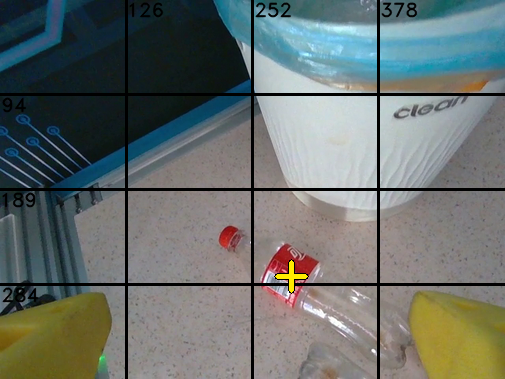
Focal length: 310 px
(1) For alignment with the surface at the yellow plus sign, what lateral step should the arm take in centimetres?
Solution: right: 3.9 centimeters
